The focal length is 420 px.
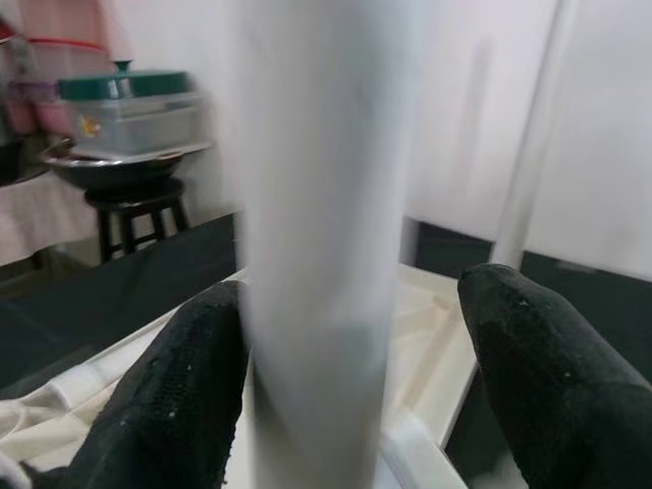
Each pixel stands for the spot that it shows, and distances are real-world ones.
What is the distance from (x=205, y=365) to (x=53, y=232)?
3.978 feet

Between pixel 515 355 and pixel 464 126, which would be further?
pixel 464 126

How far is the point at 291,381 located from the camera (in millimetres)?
77

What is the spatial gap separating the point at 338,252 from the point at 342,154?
16mm

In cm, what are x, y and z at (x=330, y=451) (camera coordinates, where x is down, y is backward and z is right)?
(4.0, -8.0, -0.1)

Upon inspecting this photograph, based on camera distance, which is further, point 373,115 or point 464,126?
point 464,126

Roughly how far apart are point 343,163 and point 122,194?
1.014 metres

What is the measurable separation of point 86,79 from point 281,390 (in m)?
0.983

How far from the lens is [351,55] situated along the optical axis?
5.8 centimetres

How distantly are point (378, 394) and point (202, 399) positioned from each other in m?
0.034

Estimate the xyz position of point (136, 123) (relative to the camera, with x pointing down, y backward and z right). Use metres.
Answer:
(-0.269, -0.892, -0.433)

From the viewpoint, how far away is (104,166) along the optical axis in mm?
871

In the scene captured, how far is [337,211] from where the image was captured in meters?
0.064

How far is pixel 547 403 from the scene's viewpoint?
63mm

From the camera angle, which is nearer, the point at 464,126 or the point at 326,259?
the point at 326,259

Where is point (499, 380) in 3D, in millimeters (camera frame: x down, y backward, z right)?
(24, -74, 30)

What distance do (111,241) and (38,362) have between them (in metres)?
0.602

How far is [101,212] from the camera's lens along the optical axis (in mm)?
943

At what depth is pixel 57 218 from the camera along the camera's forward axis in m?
1.035

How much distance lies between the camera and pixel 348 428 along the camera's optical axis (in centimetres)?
7.9

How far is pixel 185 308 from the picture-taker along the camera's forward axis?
7.8 cm
